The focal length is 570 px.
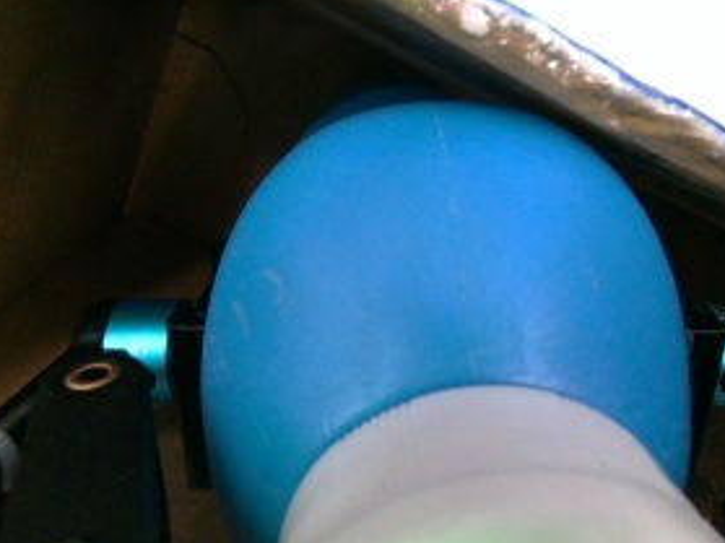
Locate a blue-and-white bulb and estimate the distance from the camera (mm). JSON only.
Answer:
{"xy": [445, 326], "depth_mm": 62}

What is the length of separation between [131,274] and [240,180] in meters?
0.058

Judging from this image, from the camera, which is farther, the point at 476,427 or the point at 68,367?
the point at 68,367

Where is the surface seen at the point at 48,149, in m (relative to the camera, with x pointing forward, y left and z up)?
(0.127, 0.071, 0.028)

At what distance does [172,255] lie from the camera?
20.0cm

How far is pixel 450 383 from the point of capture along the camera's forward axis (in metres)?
0.060

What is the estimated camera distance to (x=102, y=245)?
7.17 inches

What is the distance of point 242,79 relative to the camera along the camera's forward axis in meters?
0.201

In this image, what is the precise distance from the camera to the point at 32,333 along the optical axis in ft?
0.427

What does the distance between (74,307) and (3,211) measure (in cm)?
3.7

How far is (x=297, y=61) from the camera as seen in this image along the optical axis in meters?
0.198

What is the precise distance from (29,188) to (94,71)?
1.38 inches

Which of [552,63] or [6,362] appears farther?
[6,362]

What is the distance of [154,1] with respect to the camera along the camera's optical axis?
0.164m

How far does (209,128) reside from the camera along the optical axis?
206 millimetres

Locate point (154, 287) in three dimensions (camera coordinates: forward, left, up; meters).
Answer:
(0.175, 0.064, -0.005)

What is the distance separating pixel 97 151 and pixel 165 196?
54 millimetres

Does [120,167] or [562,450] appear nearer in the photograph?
[562,450]
